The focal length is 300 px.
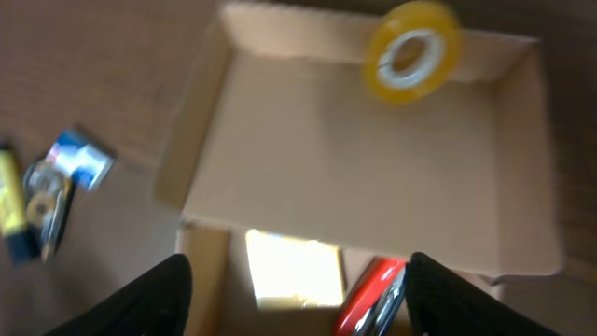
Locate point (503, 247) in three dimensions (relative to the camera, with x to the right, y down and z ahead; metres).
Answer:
(0.115, 0.045, 0.166)

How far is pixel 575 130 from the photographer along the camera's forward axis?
250 mm

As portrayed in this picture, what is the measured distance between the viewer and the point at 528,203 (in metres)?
0.155

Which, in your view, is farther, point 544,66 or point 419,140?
point 544,66

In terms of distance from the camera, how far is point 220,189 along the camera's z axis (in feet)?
0.593

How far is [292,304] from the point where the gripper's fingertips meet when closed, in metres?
0.196

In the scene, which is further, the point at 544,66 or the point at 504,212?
the point at 544,66

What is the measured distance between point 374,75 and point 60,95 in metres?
0.297

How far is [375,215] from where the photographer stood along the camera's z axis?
0.176 meters

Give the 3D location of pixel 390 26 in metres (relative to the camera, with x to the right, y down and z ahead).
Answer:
(0.054, -0.079, 0.171)

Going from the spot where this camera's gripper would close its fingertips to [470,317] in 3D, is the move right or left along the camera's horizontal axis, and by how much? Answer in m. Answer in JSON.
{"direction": "right", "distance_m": 0.036}

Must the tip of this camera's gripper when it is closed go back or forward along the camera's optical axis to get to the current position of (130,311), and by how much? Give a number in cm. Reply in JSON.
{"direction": "back", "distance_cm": 3.1}

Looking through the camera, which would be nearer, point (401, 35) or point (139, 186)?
point (401, 35)

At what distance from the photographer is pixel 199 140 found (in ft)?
0.597

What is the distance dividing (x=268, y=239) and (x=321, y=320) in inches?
3.69

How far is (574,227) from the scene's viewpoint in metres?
0.256

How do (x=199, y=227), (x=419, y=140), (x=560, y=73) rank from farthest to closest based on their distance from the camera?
(x=560, y=73), (x=199, y=227), (x=419, y=140)

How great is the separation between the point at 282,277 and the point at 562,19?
0.318 metres

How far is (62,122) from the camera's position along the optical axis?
0.293 meters

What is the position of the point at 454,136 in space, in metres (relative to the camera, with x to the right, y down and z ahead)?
(0.098, -0.018, 0.186)

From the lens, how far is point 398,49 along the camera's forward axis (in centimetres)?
17.9

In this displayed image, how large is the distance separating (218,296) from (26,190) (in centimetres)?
21.6

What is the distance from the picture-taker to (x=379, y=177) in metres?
0.177

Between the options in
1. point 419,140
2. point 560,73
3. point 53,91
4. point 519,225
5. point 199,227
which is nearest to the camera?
point 519,225

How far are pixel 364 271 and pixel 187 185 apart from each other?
0.579 feet

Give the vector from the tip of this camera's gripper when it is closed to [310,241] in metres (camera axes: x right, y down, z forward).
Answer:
(0.009, 0.010, 0.086)

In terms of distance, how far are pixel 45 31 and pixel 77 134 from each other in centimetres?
10.3
